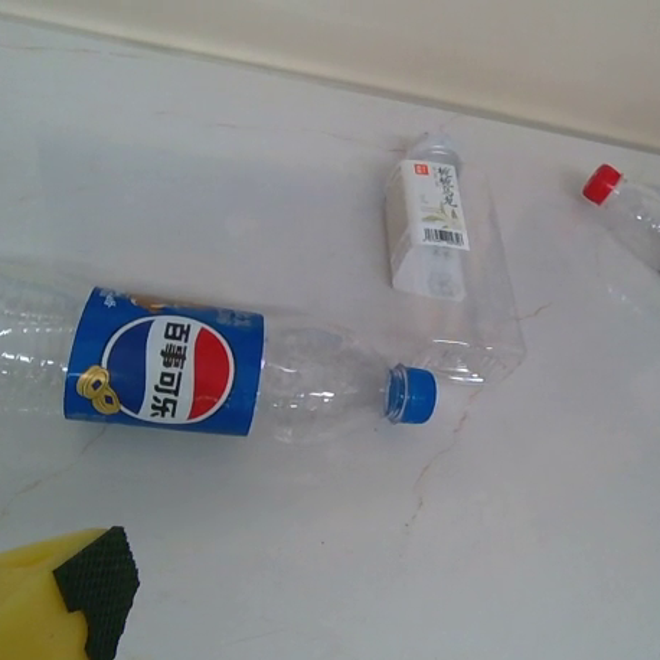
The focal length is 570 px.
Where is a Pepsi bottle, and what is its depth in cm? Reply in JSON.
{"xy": [35, 342], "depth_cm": 22.6}
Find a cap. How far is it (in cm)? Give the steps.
Location: (605, 179)
Opposite edges: (589, 199), (613, 169)
Size in pixels = sqrt((613 - 589)^2 + (199 - 169)^2) = 38 px
Real size: about 3.1 cm
Distance from the camera = focal length * real size / size in pixels = 570 * 3.1 / 38 = 46.5 cm
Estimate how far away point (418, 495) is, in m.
0.308
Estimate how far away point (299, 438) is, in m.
0.300
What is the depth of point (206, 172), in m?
0.375
